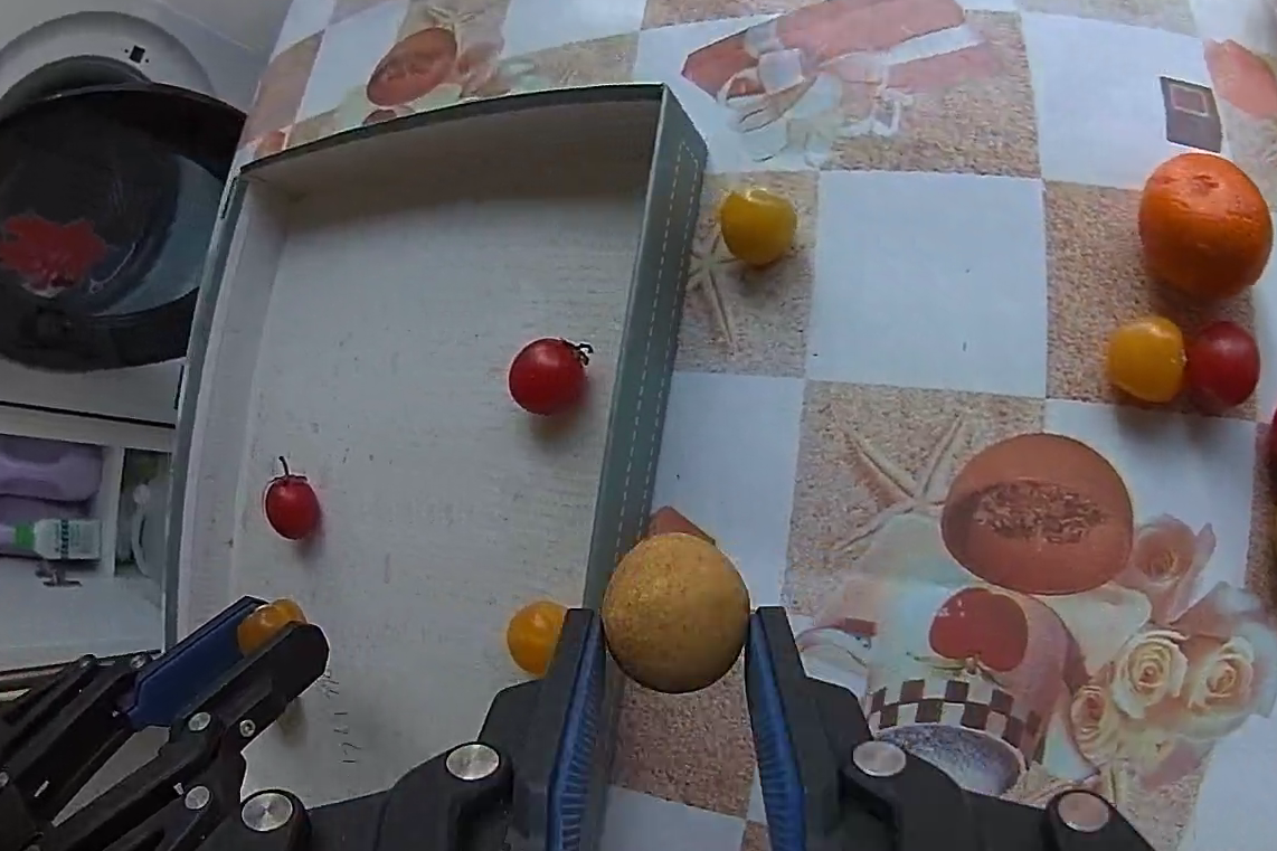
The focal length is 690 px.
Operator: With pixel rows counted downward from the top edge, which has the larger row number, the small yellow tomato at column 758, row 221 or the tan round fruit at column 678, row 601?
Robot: The tan round fruit.
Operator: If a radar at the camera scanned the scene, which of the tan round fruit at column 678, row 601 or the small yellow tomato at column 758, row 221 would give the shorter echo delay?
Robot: The tan round fruit.
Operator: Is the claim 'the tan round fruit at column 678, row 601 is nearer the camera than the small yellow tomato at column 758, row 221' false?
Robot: No.
